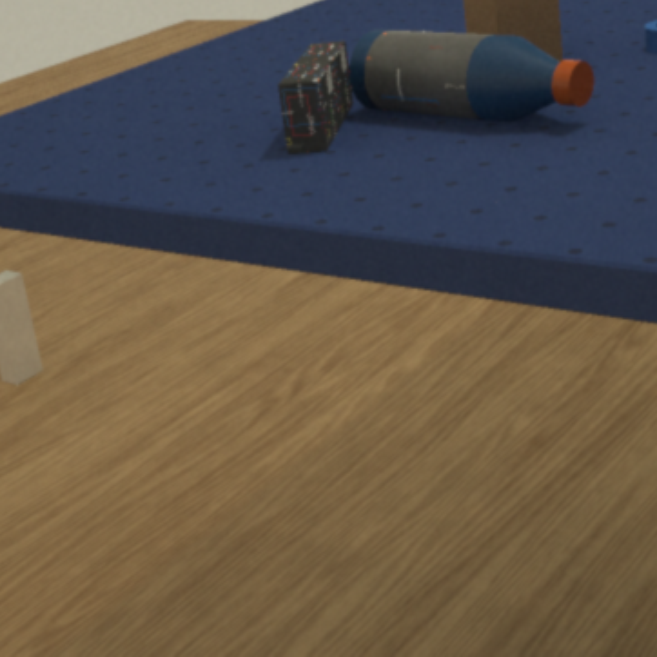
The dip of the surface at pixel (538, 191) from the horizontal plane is 0°.
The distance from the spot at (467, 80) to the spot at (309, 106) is 10.8 cm.
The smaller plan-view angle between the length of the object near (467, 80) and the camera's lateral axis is 43°.
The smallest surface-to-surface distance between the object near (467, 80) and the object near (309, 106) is 0.7 cm.
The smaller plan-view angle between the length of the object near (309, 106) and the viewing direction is 12°.
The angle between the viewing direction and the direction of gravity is 67°.
